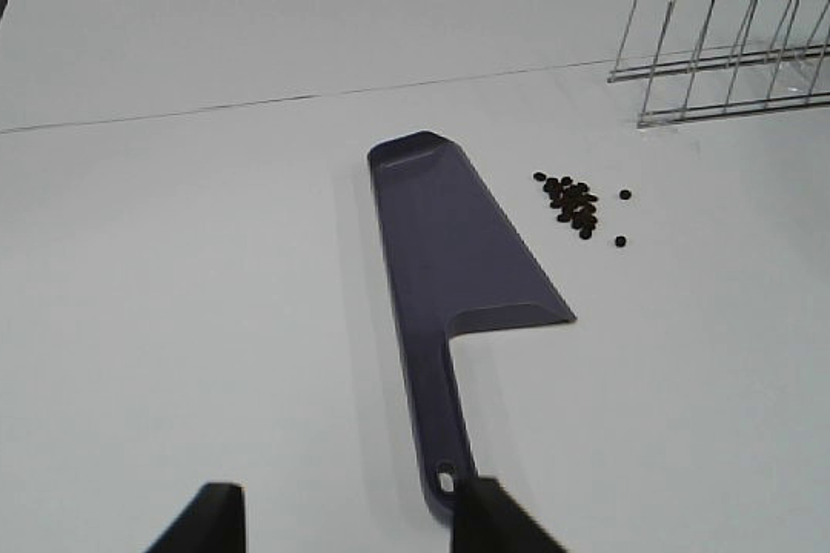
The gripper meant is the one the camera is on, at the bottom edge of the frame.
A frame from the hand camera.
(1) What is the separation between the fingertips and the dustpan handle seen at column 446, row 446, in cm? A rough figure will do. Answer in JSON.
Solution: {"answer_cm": 23}
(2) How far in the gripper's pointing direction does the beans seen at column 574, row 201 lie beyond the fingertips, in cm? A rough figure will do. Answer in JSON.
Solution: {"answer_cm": 34}
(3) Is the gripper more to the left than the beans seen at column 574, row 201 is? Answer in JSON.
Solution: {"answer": true}
